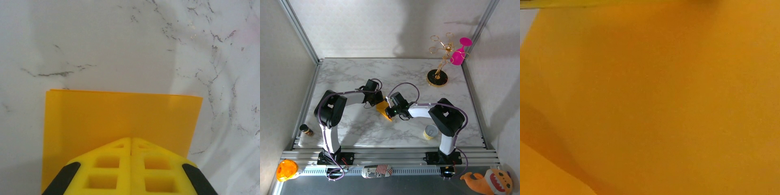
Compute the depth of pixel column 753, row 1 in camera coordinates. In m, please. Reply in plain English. 0.109 meters.
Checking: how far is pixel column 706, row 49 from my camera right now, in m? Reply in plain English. Roughly 0.108 meters from the viewpoint.
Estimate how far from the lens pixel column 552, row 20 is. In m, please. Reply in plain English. Depth: 0.121 meters.
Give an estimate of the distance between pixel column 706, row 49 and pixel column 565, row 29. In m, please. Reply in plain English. That's roughly 0.044 meters.
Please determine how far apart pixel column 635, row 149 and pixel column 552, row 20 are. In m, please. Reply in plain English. Approximately 0.051 meters.
